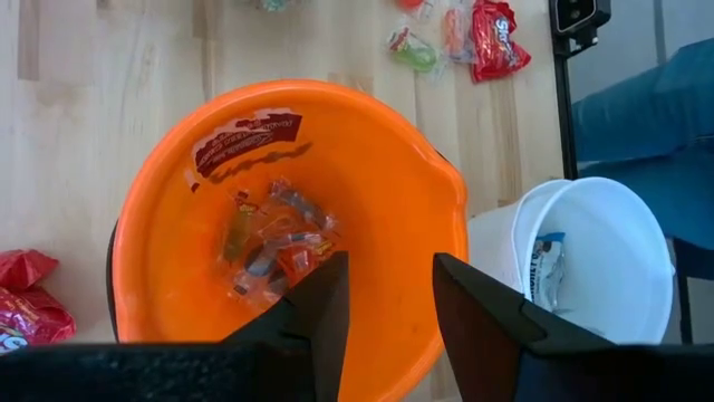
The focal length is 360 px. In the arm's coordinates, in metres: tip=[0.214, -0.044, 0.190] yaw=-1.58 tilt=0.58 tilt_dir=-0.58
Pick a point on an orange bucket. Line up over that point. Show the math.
Orange bucket: pixel (306, 132)
Where the gripper would land: (303, 259)
Error right in the picture ~ -0.008 m
Error up in the picture ~ 0.075 m
Picture right, in the arm's axes = (cos(yaw), sin(yaw)) = (cos(-1.58), sin(-1.58)) = (-0.009, -1.000)
Picture up, in the arm's axes = (-sin(yaw), cos(yaw)) = (1.000, -0.009)
Move = error right * picture right + error up * picture up = -0.008 * (-0.009, -1.000) + 0.075 * (1.000, -0.009) = (0.075, 0.007) m
New position = tip + move = (0.214, -0.044) + (0.075, 0.007) = (0.289, -0.037) m
Distance to move = sqrt(0.075**2 + 0.007**2) = 0.075 m
Lined up to begin with (within 0.02 m)? 0.075 >= 0.02, so no
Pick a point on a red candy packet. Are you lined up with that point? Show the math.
Red candy packet: pixel (502, 56)
Where the gripper would land: (303, 259)
Error right in the picture ~ 0.209 m
Error up in the picture ~ 0.205 m
Picture right, in the arm's axes = (cos(yaw), sin(yaw)) = (cos(-1.58), sin(-1.58)) = (-0.009, -1.000)
Picture up, in the arm's axes = (-sin(yaw), cos(yaw)) = (1.000, -0.009)
Move = error right * picture right + error up * picture up = 0.209 * (-0.009, -1.000) + 0.205 * (1.000, -0.009) = (0.203, -0.211) m
New position = tip + move = (0.214, -0.044) + (0.203, -0.211) = (0.417, -0.255) m
Distance to move = sqrt(0.203**2 + (-0.211)**2) = 0.293 m
Lined up (within 0.02 m)? 0.293 >= 0.02, so no
